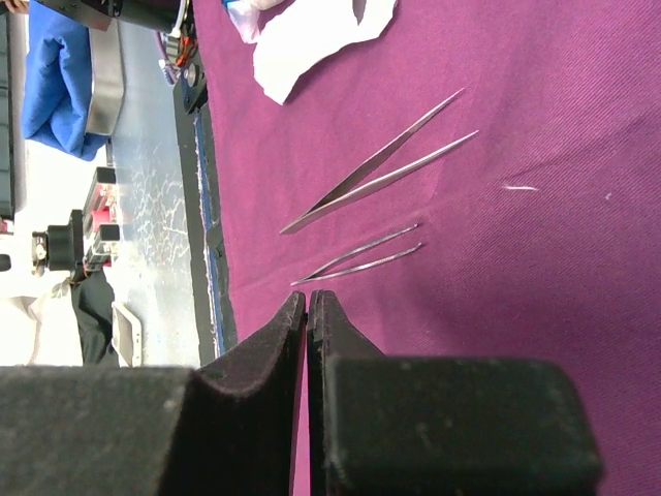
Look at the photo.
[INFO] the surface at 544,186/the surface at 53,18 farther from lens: surface at 53,18
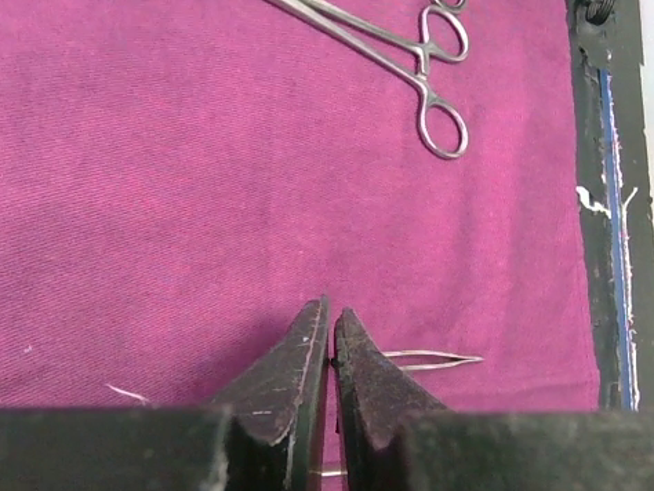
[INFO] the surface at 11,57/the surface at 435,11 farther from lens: surface at 435,11
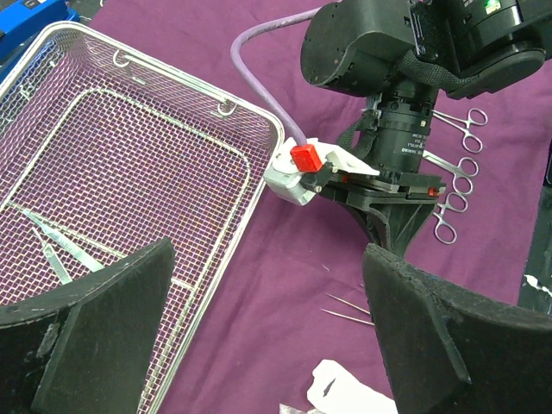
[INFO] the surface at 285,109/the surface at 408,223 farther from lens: surface at 285,109
